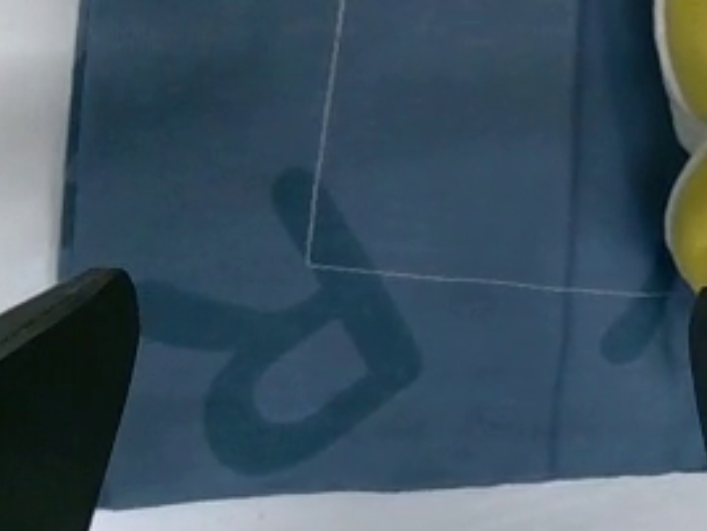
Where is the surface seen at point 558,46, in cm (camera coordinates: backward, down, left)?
(-20.4, -4.5, -4.2)

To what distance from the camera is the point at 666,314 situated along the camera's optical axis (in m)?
0.24

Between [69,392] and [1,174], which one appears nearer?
[69,392]

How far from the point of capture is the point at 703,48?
0.20 m

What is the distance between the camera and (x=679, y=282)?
235 millimetres

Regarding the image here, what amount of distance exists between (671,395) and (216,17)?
141 millimetres

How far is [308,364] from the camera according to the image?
21.3cm

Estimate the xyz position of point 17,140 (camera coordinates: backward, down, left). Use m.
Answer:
(-0.183, -0.022, 0.058)

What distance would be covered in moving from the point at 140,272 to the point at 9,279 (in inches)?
0.90

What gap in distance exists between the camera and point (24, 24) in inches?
6.94

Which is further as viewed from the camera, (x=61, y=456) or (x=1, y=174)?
(x=1, y=174)

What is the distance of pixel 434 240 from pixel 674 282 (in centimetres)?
6.3

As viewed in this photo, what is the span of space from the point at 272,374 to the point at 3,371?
0.10 metres

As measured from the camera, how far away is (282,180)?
19.8cm

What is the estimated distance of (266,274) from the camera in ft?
0.67

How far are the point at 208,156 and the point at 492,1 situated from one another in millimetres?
63

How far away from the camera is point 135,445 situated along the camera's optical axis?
208mm

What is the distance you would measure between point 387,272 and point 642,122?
6.5 cm

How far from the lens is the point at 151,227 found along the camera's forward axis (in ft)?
0.64

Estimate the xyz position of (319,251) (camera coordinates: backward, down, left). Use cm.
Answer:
(-20.6, -0.3, 0.6)
